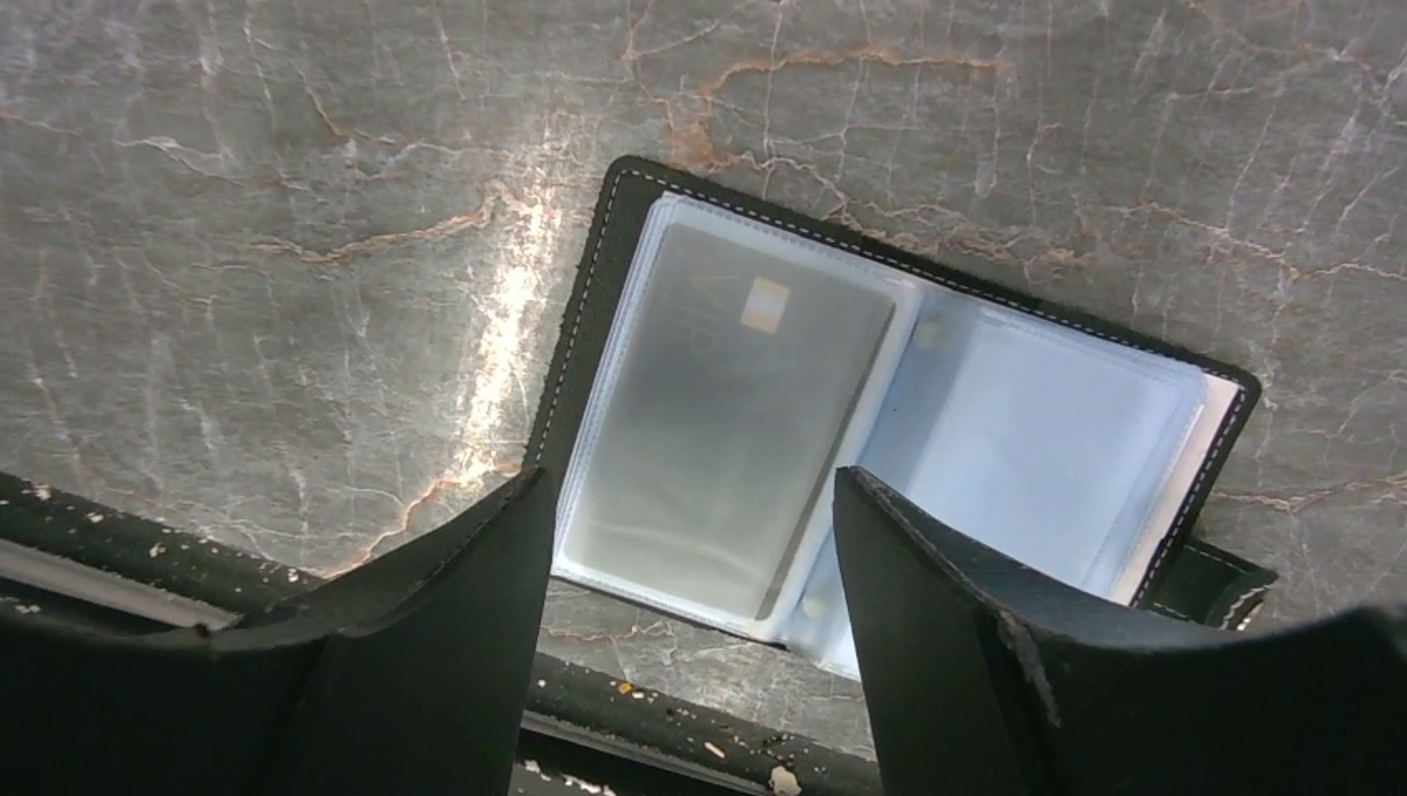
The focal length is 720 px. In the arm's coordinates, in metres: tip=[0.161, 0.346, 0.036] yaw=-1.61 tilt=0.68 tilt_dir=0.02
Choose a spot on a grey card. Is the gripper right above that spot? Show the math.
Grey card: pixel (730, 407)
Spot straight below the gripper: (699, 455)
Offset right in the picture ~ 0.008 m
Offset up in the picture ~ 0.011 m
Picture right, in the arm's axes = (cos(yaw), sin(yaw)) = (cos(-1.61), sin(-1.61)) = (-0.039, -0.999)
Picture up, in the arm's axes = (-sin(yaw), cos(yaw)) = (0.999, -0.039)
Move = offset right * picture right + offset up * picture up = 0.008 * (-0.039, -0.999) + 0.011 * (0.999, -0.039) = (0.011, -0.008) m
Target = tip + move = (0.161, 0.346) + (0.011, -0.008) = (0.172, 0.338) m
Distance to move = sqrt(0.011**2 + (-0.008)**2) = 0.014 m
Lined up (within 0.02 m)? 0.014 < 0.02, so yes
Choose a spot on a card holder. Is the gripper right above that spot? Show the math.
Card holder: pixel (905, 398)
Spot straight below the gripper: (699, 455)
Offset right in the picture ~ 0.046 m
Offset up in the picture ~ 0.014 m
Picture right, in the arm's axes = (cos(yaw), sin(yaw)) = (cos(-1.61), sin(-1.61)) = (-0.039, -0.999)
Picture up, in the arm's axes = (-sin(yaw), cos(yaw)) = (0.999, -0.039)
Move = offset right * picture right + offset up * picture up = 0.046 * (-0.039, -0.999) + 0.014 * (0.999, -0.039) = (0.012, -0.046) m
Target = tip + move = (0.161, 0.346) + (0.012, -0.046) = (0.173, 0.300) m
Distance to move = sqrt(0.012**2 + (-0.046)**2) = 0.048 m
Lined up (within 0.02 m)? 0.048 >= 0.02, so no
